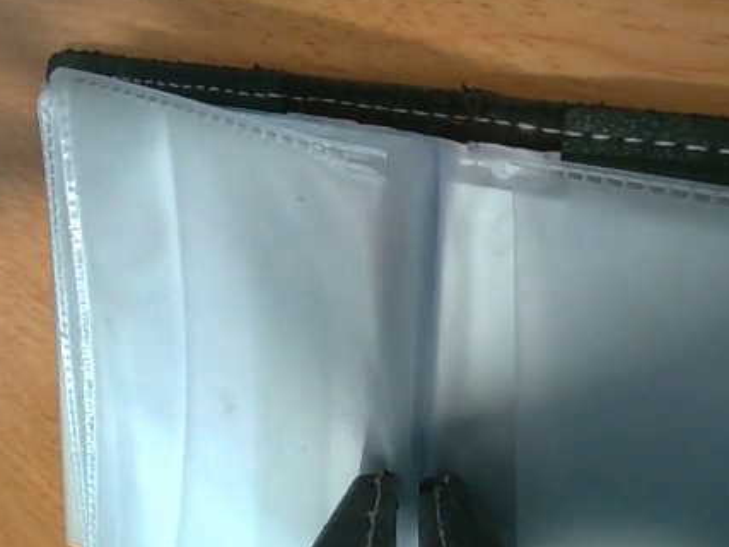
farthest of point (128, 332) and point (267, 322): point (128, 332)
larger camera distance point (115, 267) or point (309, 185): point (115, 267)
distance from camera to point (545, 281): 0.075 m
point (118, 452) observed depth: 0.128 m
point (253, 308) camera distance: 0.101 m
